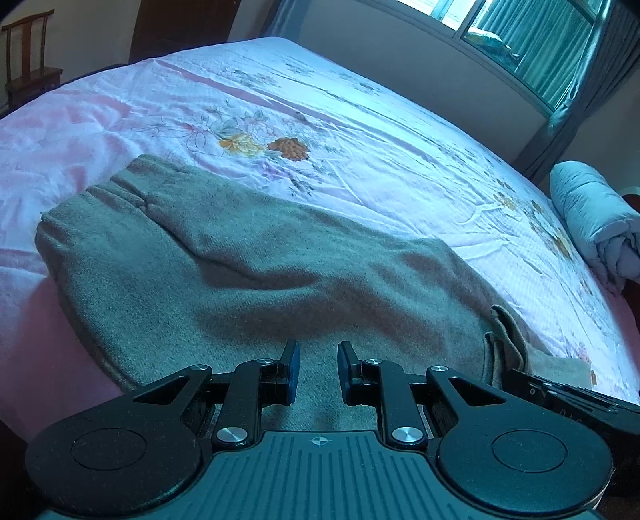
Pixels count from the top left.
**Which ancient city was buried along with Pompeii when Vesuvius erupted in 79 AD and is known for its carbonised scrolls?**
Herculaneum

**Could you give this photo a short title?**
Gripper facing a garment on a bed

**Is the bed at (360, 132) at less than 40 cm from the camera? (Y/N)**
N.

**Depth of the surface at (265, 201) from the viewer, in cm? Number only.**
27.0

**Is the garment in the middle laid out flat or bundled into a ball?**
It is laid out mostly flat, with some wrinkles and a fold at one end.

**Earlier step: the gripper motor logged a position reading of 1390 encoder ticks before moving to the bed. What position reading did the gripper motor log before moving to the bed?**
1390 encoder ticks

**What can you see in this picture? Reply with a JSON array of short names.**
["bed", "floral bed sheet", "grey-green garment", "black gripper", "window", "curtain", "wooden chair", "rolled light blue quilt"]

